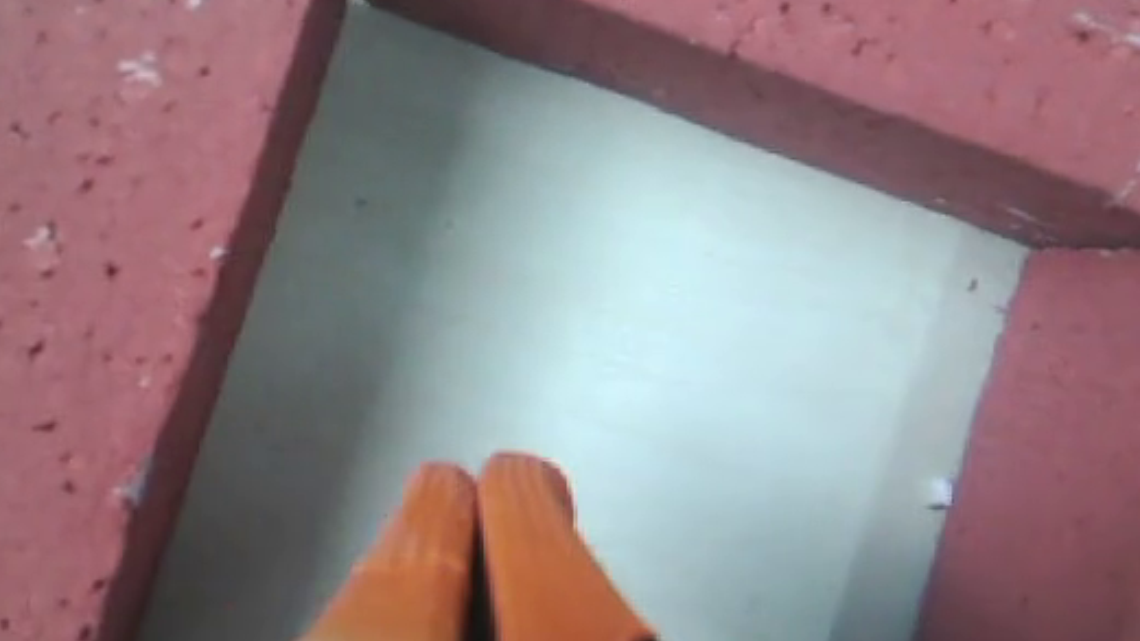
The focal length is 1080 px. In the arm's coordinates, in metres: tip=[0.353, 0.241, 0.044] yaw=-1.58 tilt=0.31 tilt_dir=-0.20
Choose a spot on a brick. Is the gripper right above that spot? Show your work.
Brick: pixel (64, 25)
Going straight down, the gripper lands at: (457, 422)
Error right in the picture ≈ -0.050 m
Error up in the picture ≈ 0.057 m
Picture right, in the arm's axes = (cos(yaw), sin(yaw)) = (cos(-1.58), sin(-1.58)) = (-0.009, -1.000)
Picture up, in the arm's axes = (-sin(yaw), cos(yaw)) = (1.000, -0.009)
Move = error right × picture right + error up × picture up = -0.050 × (-0.009, -1.000) + 0.057 × (1.000, -0.009) = (0.057, 0.049) m
Goal = tip + move = (0.353, 0.241) + (0.057, 0.049) = (0.410, 0.290) m
Length of the move = √(0.057² + 0.049²) = 0.075 m
Lined up (within 0.02 m)? 0.075 ≥ 0.02, so no
